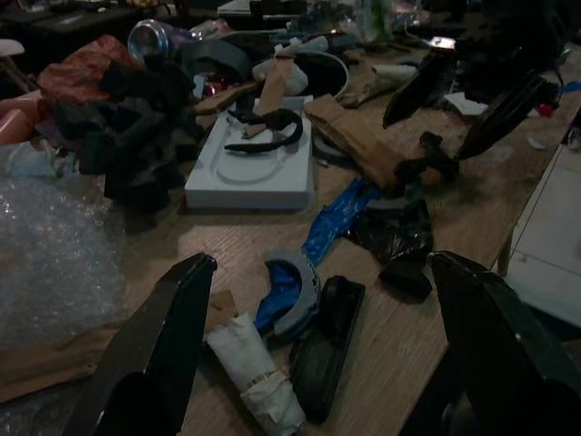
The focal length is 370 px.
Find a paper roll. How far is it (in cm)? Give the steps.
Position in the image: (255, 368)
Edge pixels: (238, 390), (277, 368)
Size in pixels = √((277 - 238)² + (390 - 368)²) = 45 px
True size ≈ 2.3 cm
Depth = focal length × true size / size in pixels = 370 × 2.3 / 45 = 18.9 cm
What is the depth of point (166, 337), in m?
0.074
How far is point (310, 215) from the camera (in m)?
0.311
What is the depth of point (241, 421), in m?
0.187
